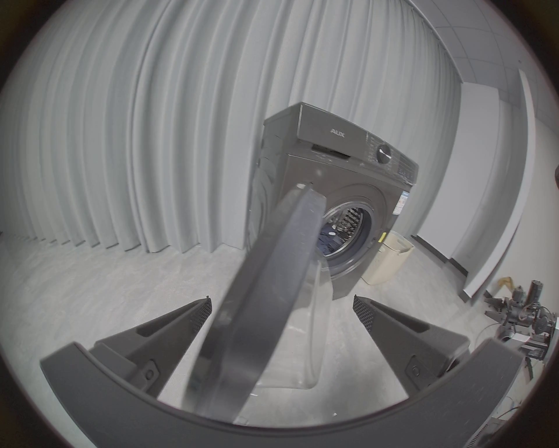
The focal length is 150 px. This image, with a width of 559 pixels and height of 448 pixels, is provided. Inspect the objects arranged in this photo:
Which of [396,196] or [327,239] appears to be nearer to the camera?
[396,196]

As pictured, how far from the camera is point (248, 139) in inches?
28.33

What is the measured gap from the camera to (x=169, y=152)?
610 mm

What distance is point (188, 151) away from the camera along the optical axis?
26.94 inches

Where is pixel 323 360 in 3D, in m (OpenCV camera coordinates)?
(0.204, 0.617, 0.521)

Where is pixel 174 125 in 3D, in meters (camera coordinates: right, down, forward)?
(-0.493, -0.468, 0.552)

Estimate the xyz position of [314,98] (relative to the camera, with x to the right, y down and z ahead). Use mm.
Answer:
(213, -735, 714)

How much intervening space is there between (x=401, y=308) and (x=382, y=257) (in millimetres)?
436

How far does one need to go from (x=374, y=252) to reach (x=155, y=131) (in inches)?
50.05

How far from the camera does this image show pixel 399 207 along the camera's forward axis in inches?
21.84

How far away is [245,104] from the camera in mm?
634

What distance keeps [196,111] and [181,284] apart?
0.922 meters

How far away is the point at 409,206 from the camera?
1491mm

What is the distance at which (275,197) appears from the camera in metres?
0.394

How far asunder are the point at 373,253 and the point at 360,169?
1.565 feet

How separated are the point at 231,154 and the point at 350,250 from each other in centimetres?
78.8

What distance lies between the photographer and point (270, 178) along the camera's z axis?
1.464 ft

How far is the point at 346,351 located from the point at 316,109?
0.961m

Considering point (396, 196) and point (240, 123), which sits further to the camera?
point (240, 123)

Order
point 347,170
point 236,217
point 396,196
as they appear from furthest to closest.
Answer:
point 236,217 > point 396,196 > point 347,170

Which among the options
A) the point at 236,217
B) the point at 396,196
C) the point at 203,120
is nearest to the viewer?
the point at 396,196

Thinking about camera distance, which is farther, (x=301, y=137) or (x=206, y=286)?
(x=206, y=286)

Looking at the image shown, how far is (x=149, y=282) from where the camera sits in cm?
65.9
